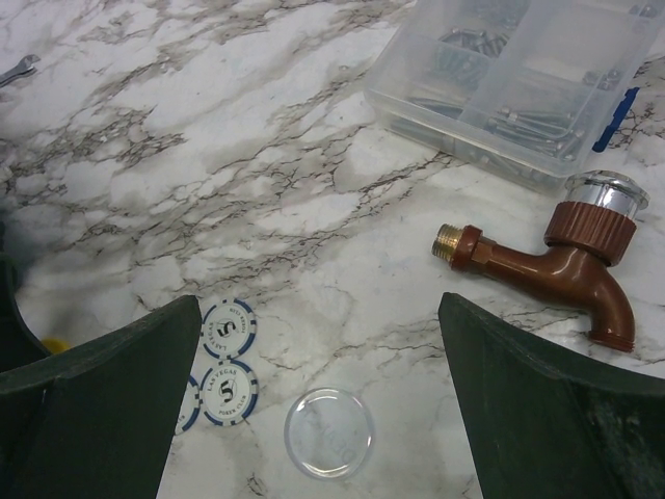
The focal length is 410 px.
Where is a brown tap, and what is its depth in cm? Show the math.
Location: (592, 228)
Opposite edges: (532, 296), (597, 171)
Span in the image = √((597 − 532)² + (296 − 171)²) = 141 px
True span ≈ 7.1 cm
Distance = focal length × true span / span in the image = 410 × 7.1 / 141 = 20.6 cm
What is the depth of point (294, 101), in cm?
32.0
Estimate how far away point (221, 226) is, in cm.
30.1
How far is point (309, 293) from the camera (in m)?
0.26
